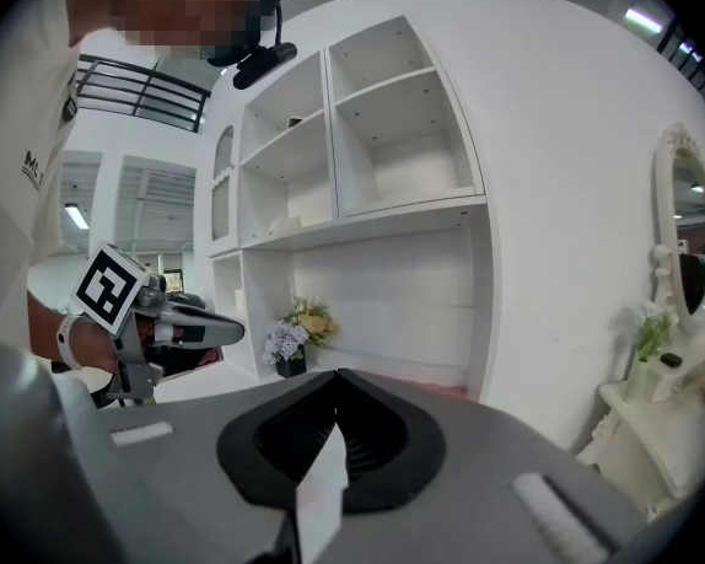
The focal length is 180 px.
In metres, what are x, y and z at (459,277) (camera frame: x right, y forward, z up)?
(0.320, 0.512, 0.015)

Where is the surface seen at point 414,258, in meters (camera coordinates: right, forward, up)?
(0.197, 0.572, 0.074)

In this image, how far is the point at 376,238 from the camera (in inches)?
24.58

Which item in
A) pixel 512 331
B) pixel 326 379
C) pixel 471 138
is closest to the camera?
pixel 326 379

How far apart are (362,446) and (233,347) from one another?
37.08 inches

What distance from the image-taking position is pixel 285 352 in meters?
0.512

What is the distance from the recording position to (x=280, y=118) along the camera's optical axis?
65.2cm

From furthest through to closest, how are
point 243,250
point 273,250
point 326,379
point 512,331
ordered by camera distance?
point 273,250 → point 243,250 → point 512,331 → point 326,379

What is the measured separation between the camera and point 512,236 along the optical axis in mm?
428

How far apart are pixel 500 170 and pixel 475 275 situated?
0.321m

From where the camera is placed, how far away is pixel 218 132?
1.098 m

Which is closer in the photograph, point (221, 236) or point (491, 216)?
point (491, 216)

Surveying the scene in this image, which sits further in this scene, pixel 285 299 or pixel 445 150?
pixel 285 299

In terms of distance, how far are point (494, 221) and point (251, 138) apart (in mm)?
858

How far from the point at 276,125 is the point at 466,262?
0.980 metres

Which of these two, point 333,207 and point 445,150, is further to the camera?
point 445,150

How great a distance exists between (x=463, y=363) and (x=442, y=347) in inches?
3.37

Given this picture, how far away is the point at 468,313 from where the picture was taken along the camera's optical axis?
1.659ft

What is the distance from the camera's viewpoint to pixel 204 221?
4.036 ft

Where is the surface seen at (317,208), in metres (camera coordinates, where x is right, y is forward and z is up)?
(-0.139, 0.706, 0.297)

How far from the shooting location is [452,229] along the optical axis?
50.3cm

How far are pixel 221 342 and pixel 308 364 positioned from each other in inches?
26.43

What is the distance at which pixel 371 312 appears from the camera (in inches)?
25.75
